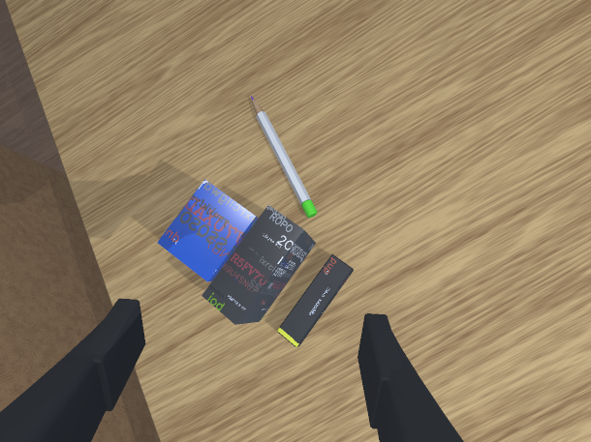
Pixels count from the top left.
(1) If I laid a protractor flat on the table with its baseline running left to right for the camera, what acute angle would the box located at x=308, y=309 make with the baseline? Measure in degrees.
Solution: 53 degrees
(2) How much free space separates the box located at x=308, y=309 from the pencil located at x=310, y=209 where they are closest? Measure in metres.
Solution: 0.039 metres
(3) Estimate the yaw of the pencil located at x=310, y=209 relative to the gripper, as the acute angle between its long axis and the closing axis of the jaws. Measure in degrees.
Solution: 61 degrees
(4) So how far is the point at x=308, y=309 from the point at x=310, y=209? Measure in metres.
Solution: 0.084 metres
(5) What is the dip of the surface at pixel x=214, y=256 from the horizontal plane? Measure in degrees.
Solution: 10 degrees
